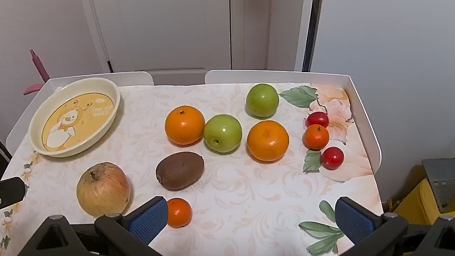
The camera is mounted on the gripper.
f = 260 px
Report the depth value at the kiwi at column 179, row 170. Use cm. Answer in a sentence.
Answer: The kiwi at column 179, row 170 sits 32.0 cm from the camera.
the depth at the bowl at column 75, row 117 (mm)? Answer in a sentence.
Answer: The bowl at column 75, row 117 has a depth from the camera of 418 mm.
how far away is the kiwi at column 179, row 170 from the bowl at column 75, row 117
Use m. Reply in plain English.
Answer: Straight-line distance, the bowl at column 75, row 117 to the kiwi at column 179, row 170: 0.274 m.
